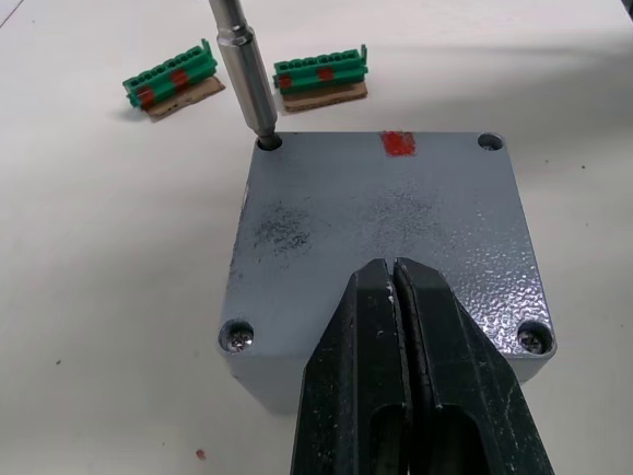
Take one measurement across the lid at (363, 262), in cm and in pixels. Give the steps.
Real size: about 7.6 cm
Edges: (228, 281), (530, 239)
Size in the image = sqrt((530 - 228)^2 + (281 - 239)^2) = 305 px
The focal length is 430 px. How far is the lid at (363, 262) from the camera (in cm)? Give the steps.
Depth = focal length * real size / size in the image = 430 * 7.6 / 305 = 10.7 cm
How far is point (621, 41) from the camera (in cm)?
23.9
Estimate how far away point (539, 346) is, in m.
0.10
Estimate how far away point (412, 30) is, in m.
0.24
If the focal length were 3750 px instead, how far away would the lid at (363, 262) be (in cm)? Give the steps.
Depth = focal length * real size / size in the image = 3750 * 7.6 / 305 = 93.4 cm
